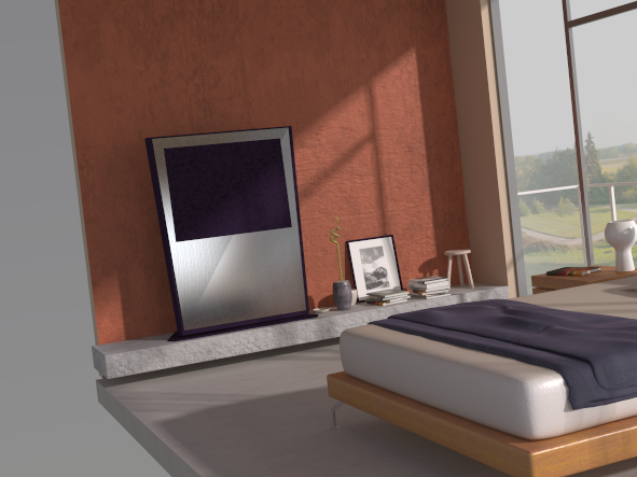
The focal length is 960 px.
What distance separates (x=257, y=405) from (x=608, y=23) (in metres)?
20.4

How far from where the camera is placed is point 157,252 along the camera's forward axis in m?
7.83

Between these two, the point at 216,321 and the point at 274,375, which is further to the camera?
the point at 216,321

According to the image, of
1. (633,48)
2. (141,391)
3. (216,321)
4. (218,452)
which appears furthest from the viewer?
(633,48)

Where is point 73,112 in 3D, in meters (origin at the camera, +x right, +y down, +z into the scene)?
(-1.92, -0.99, 7.55)

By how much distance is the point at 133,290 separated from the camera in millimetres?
7757

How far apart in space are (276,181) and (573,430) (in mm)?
4397

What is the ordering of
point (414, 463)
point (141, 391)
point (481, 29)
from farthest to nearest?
1. point (481, 29)
2. point (141, 391)
3. point (414, 463)

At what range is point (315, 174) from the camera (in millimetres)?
8340

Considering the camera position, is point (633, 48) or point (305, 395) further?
point (633, 48)

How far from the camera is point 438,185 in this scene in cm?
882

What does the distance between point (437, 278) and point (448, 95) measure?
1769 mm

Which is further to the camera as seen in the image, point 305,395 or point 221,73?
point 221,73

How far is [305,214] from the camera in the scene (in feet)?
27.3

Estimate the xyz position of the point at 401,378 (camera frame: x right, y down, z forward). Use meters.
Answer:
(0.40, 0.67, 4.60)

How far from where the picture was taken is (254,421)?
18.9 feet

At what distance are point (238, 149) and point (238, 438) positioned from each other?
2900 mm

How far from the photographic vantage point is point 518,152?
980 inches

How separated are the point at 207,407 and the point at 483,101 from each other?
12.6 feet

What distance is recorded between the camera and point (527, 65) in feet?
80.7

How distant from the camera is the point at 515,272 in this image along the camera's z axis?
8470 mm

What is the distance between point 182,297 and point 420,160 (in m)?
2.65

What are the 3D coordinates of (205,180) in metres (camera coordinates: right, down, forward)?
(-0.89, -0.46, 7.54)
